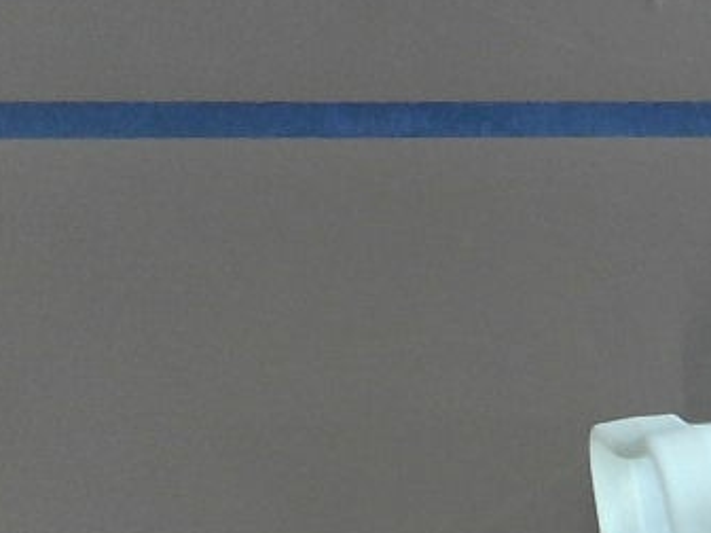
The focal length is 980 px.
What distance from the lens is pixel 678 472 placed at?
181 mm

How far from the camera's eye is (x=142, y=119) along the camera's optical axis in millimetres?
275

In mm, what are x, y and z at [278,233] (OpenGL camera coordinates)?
(-20, 9, -269)

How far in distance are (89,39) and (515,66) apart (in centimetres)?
11.5

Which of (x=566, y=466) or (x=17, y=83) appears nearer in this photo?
(x=566, y=466)

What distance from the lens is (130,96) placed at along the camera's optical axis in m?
0.276

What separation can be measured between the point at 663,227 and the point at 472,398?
0.070m

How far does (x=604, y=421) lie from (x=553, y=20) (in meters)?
0.111

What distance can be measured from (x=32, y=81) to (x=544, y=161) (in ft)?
0.457

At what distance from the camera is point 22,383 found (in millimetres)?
268

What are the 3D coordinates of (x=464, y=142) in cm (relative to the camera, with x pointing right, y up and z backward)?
(3.0, 3.4, -26.9)

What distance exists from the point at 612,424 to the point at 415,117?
0.324 ft

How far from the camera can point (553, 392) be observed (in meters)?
0.259

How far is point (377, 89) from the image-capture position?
10.74 inches

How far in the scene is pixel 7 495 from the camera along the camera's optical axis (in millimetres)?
265

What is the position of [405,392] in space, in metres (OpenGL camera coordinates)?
(0.013, -0.034, -0.262)

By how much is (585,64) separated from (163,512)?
0.166m

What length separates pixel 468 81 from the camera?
27.2 cm

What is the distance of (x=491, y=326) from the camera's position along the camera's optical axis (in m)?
0.263
